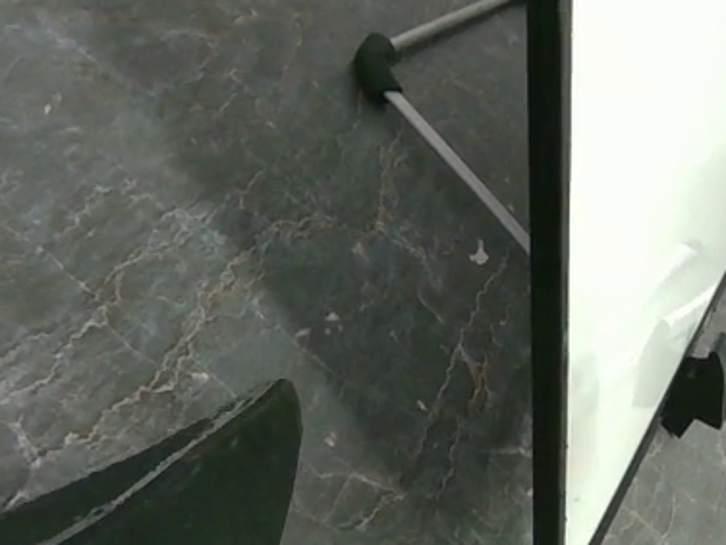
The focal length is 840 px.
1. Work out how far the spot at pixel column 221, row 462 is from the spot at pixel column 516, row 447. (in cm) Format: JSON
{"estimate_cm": 13.4}
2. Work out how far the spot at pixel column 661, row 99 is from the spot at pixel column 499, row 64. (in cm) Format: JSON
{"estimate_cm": 17.1}
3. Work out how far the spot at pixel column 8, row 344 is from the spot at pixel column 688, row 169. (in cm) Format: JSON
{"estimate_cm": 16.1}
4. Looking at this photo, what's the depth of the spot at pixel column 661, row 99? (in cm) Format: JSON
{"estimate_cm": 17.3}
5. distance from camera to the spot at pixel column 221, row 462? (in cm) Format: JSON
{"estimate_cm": 11.9}
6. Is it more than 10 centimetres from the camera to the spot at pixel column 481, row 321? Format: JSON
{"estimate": true}
